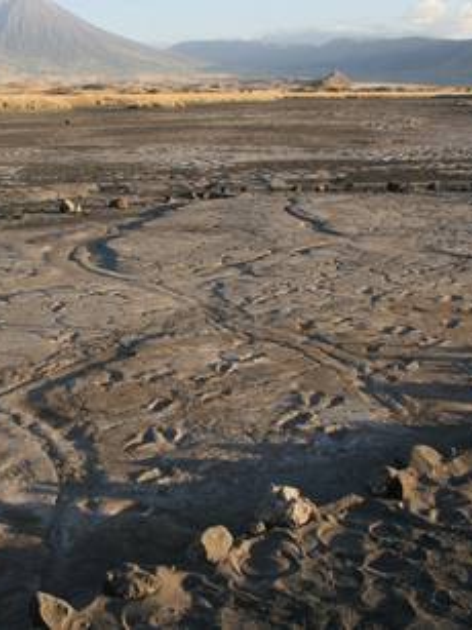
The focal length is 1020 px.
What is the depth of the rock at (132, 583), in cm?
356.6
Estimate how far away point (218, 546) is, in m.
3.823
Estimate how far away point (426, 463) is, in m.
4.559
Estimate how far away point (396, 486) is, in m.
4.305
